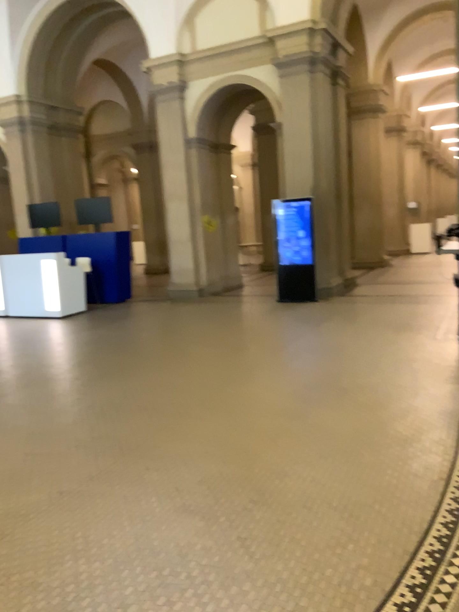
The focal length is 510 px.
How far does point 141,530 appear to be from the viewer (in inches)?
96.7

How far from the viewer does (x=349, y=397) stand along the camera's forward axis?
13.3 ft

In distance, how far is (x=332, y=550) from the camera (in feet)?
7.28

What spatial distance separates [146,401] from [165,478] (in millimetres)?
1366

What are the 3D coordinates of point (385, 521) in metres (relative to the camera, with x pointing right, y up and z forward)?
(0.72, -1.01, 2.39)

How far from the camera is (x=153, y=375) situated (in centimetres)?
498

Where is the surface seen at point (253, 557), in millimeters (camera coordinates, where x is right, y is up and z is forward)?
(99, -1087, 2203)

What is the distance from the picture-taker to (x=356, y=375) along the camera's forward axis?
4555 millimetres

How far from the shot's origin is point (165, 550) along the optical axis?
2.30 m

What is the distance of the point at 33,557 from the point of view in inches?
91.3

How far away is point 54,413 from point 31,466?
926 mm

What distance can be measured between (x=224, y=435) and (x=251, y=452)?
329 millimetres

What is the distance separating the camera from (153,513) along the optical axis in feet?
8.50

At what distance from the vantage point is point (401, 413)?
364 cm

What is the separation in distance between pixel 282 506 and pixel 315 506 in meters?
0.17

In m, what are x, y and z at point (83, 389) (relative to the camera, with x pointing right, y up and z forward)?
(-1.34, -0.78, 4.67)
